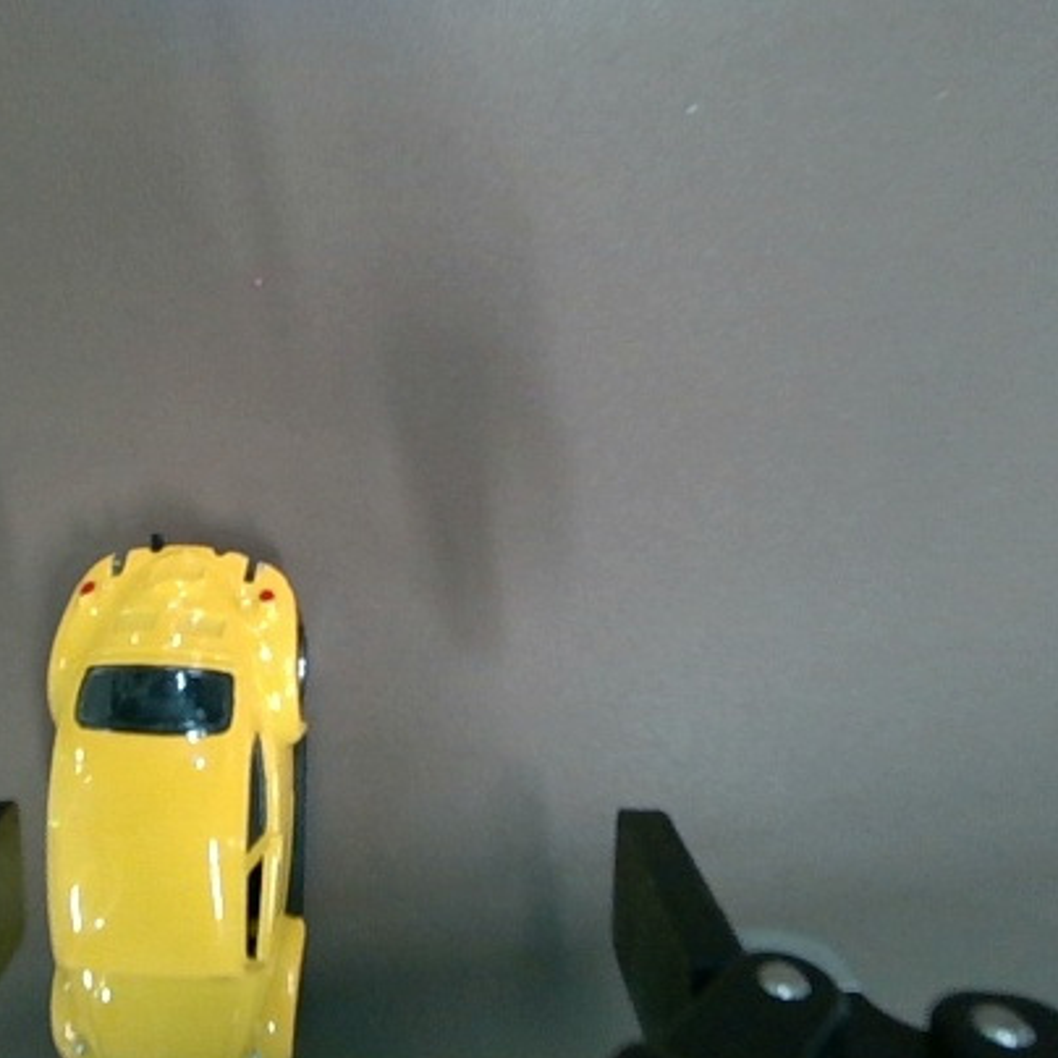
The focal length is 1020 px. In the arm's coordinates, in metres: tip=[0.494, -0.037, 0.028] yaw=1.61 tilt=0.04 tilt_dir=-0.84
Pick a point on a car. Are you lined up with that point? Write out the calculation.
Car: pixel (174, 813)
Going straight down, the gripper lands at: (342, 739)
Error right in the image: about -0.025 m
Error up in the image: about 0.002 m
Image right, in the arm's axes = (cos(yaw), sin(yaw)) = (cos(1.61), sin(1.61)) = (-0.039, 0.999)
Image up, in the arm's axes = (-sin(yaw), cos(yaw)) = (-0.999, -0.039)
Move = error right * image right + error up * image up = -0.025 * (-0.039, 0.999) + 0.002 * (-0.999, -0.039) = (-0.001, -0.025) m
Goal = tip + move = (0.494, -0.037) + (-0.001, -0.025) = (0.493, -0.062) m
Length of the move = sqrt((-0.001)^2 + (-0.025)^2) = 0.025 m
Lined up (within 0.02 m)? 0.025 >= 0.02, so no
